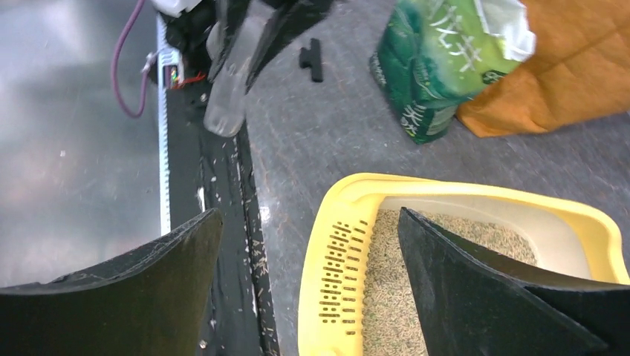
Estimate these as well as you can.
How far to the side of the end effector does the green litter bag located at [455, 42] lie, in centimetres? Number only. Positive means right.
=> 18.3
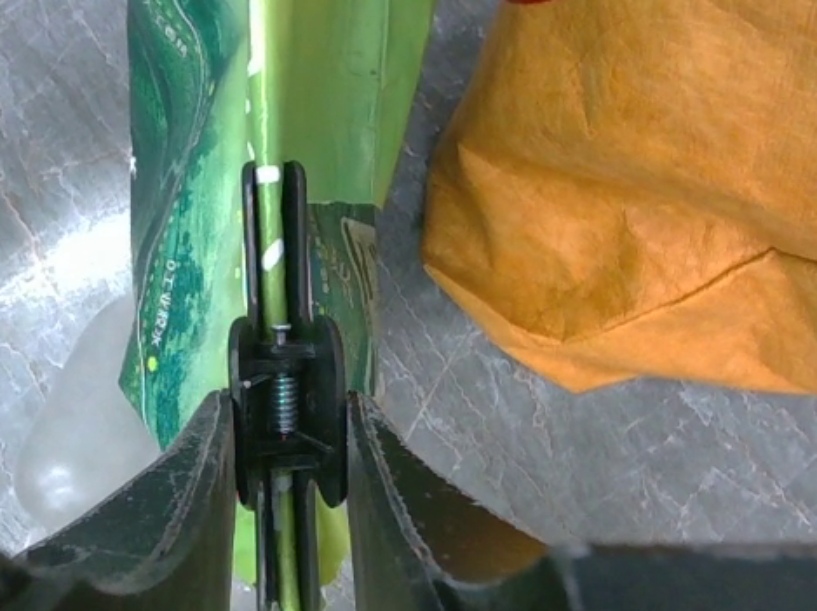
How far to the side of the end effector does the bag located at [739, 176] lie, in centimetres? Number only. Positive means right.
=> 12.2
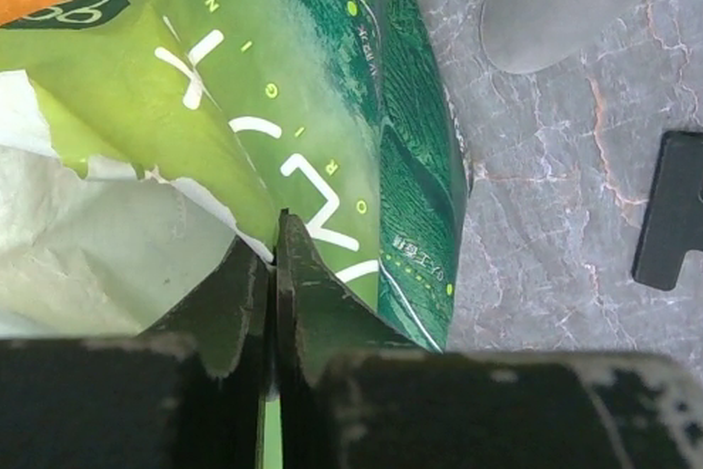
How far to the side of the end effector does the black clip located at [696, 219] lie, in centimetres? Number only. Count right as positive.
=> 21.9
